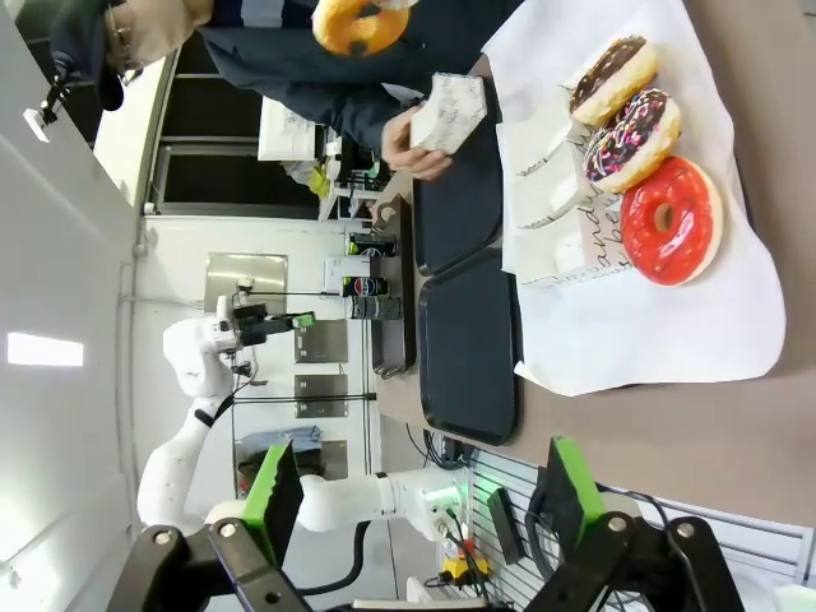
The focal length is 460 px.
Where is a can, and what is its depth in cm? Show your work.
Position in the image: (370, 245)
Edge pixels: (345, 243), (396, 246)
Size in the image = sqrt((396 - 345)**2 + (246 - 243)**2) = 51 px
Physical size ~ 11.6 cm
Depth = focal length * physical size / size in the image = 460 * 11.6 / 51 = 104.6 cm
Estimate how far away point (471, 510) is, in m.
0.984
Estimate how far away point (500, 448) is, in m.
0.600
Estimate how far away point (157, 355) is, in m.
3.330
